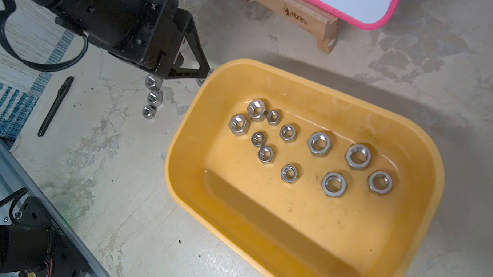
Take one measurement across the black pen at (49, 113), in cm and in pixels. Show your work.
True size ≈ 13.0 cm
Opposite edges: (38, 135), (71, 76)
Apparent size = √((71 - 38)² + (135 - 76)²) = 68 px
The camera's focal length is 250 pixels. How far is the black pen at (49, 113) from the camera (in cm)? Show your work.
Depth = focal length × true size / apparent size = 250 × 13.0 / 68 = 47.8 cm
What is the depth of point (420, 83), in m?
0.263
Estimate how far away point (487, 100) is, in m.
0.238
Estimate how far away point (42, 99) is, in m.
0.525
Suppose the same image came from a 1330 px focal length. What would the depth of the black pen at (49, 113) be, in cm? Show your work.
Depth = focal length × true size / apparent size = 1330 × 13.0 / 68 = 254.3 cm
